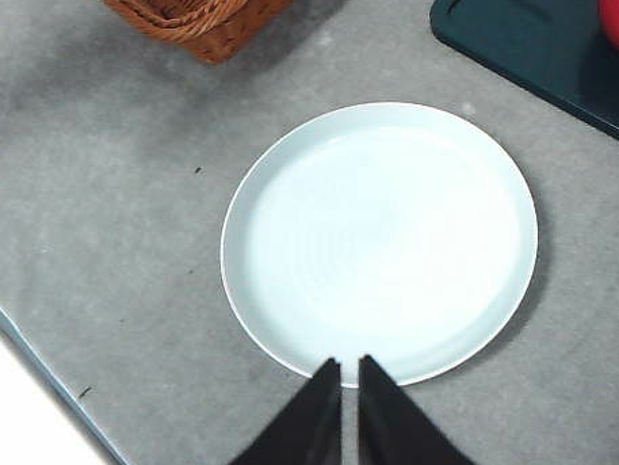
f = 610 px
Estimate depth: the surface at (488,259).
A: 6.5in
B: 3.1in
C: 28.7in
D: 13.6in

D: 13.6in

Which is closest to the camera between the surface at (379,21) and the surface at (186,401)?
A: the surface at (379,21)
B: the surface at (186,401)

B: the surface at (186,401)

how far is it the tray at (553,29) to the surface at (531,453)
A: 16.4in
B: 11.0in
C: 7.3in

B: 11.0in

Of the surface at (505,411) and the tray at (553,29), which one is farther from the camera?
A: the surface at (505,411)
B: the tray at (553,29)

B: the tray at (553,29)

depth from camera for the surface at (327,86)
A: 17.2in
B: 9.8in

A: 17.2in

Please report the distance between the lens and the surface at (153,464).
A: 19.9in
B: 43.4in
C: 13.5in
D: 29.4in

C: 13.5in

